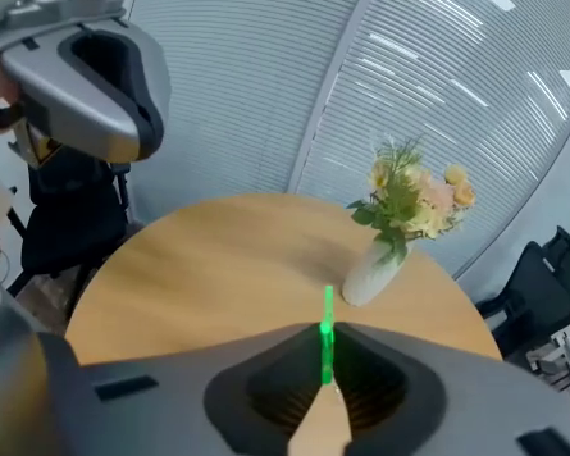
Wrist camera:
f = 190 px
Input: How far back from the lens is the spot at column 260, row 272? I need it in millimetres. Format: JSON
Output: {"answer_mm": 398}
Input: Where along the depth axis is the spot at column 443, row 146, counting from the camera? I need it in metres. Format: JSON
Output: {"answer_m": 0.561}
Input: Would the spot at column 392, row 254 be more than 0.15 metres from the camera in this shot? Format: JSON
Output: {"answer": true}
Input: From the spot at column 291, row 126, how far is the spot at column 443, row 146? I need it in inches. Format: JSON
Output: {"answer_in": 24.4}
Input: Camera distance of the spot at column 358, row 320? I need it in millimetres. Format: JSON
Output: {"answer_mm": 363}
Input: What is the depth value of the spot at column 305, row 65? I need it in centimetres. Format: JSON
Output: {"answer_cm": 57.3}
